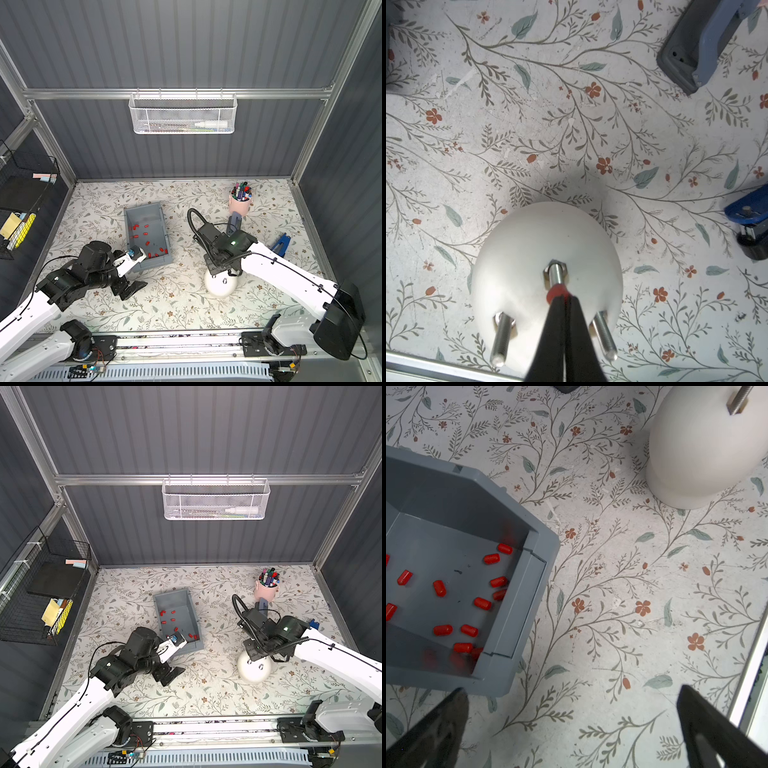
**How far forward must the end effector still travel before its fingertips draw even with the grey bin seen at (525, 598)?**
approximately 107mm

